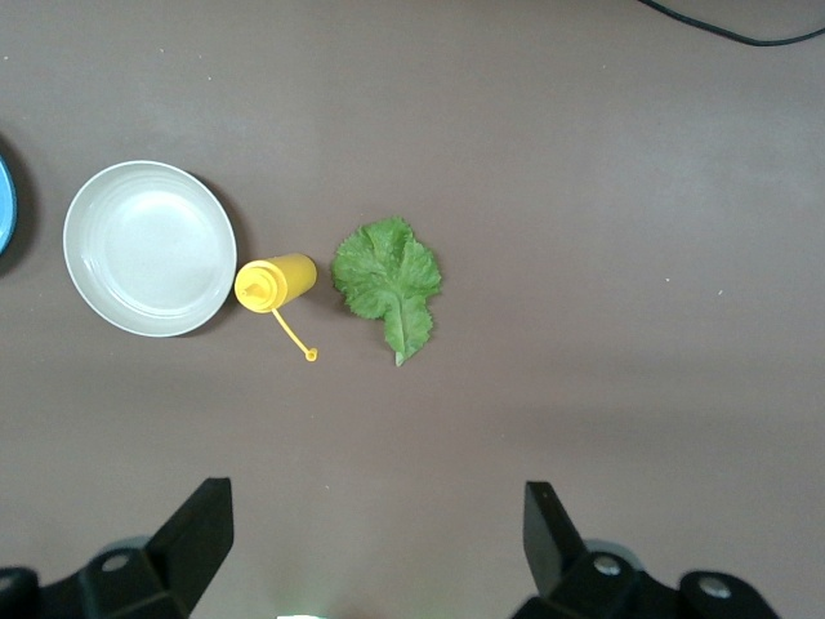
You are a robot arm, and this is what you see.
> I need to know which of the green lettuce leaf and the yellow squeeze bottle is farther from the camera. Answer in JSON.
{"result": "green lettuce leaf"}
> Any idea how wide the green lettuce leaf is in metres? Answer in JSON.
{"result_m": 0.141}
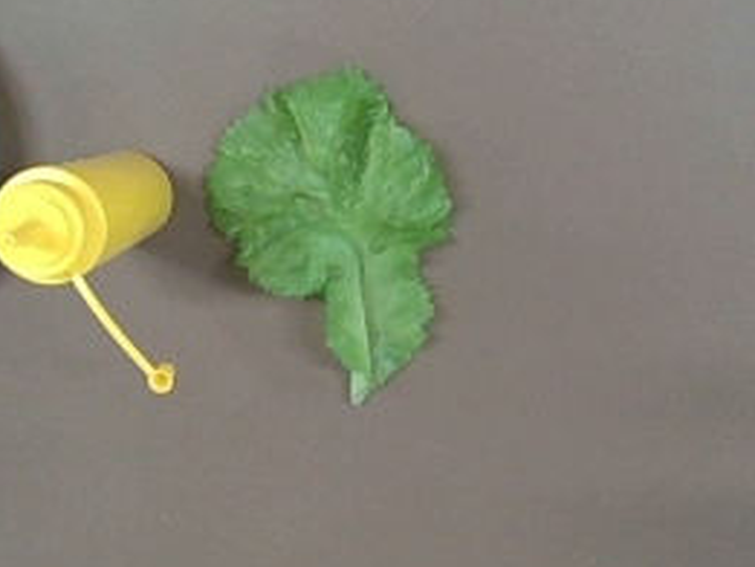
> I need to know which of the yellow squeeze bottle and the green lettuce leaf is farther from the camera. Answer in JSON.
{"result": "green lettuce leaf"}
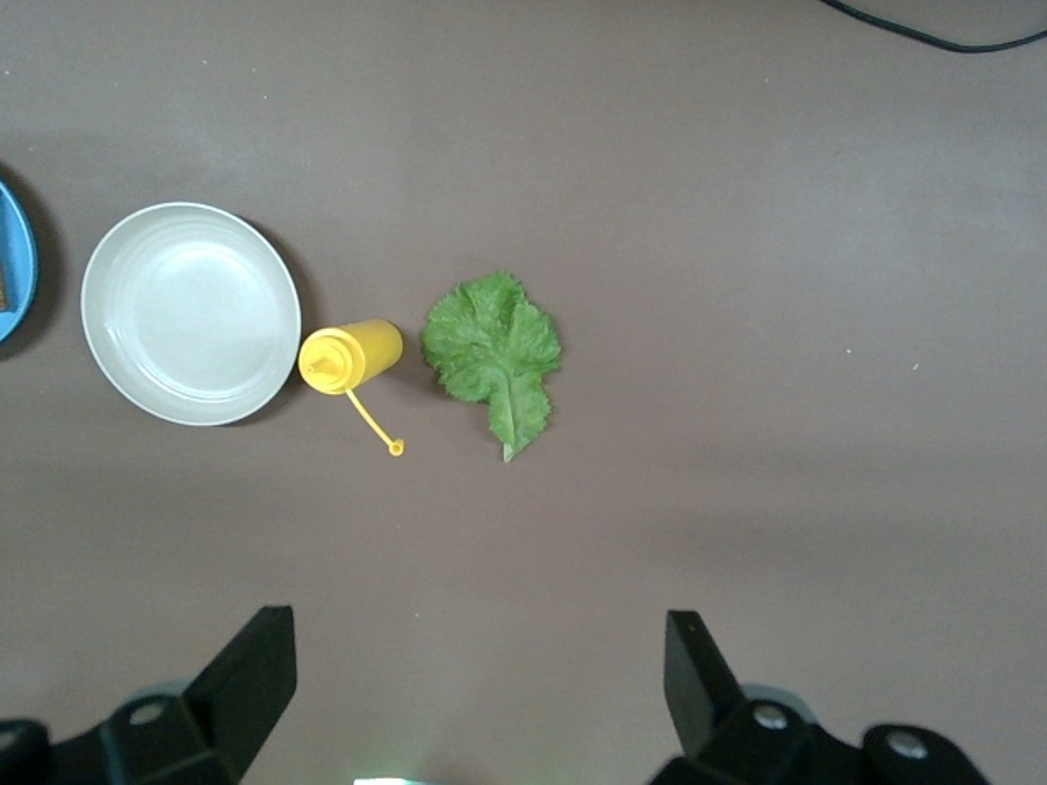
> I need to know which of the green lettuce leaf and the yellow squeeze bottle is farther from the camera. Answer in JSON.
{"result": "green lettuce leaf"}
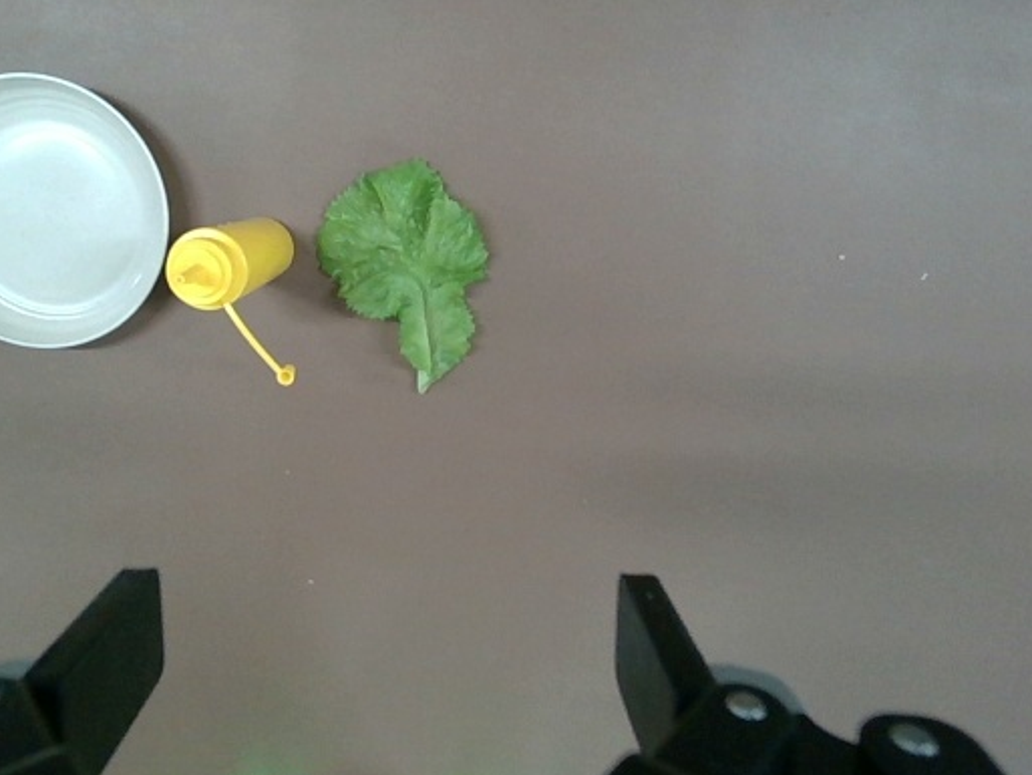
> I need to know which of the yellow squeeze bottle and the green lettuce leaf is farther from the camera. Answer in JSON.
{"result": "green lettuce leaf"}
